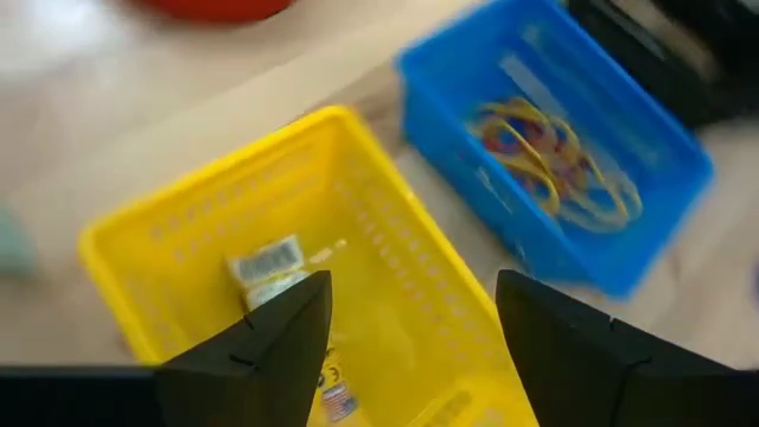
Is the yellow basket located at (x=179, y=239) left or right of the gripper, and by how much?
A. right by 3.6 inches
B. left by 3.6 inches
B
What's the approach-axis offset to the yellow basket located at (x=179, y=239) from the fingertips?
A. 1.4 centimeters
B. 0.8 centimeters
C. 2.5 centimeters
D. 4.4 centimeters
D
